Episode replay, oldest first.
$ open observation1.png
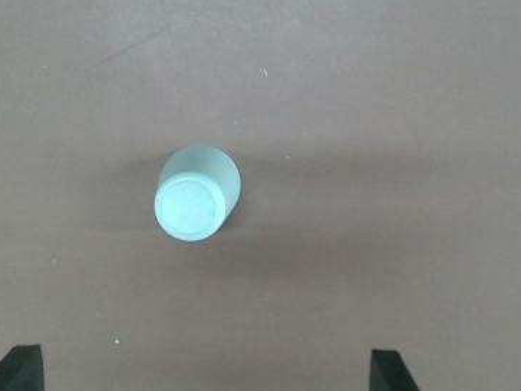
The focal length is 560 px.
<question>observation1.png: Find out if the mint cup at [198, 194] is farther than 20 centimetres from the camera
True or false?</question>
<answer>true</answer>
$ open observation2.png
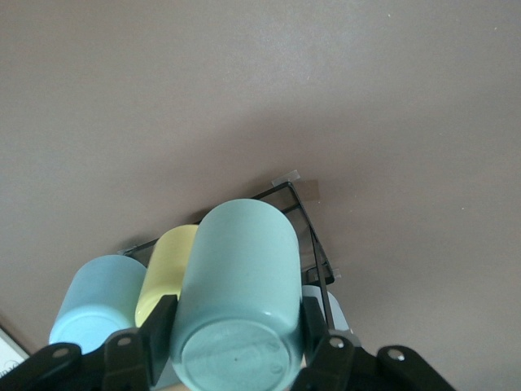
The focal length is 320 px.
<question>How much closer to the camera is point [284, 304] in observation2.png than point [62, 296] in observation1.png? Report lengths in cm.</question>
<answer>41 centimetres</answer>
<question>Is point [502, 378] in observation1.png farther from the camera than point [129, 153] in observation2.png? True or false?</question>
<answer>true</answer>
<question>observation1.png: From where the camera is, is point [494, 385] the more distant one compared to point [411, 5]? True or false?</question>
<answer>true</answer>
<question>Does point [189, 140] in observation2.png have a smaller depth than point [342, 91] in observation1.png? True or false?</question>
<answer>true</answer>
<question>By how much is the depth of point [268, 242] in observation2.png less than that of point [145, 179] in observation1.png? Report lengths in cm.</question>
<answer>35 centimetres</answer>
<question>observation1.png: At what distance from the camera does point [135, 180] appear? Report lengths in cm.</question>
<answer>about 51 centimetres</answer>
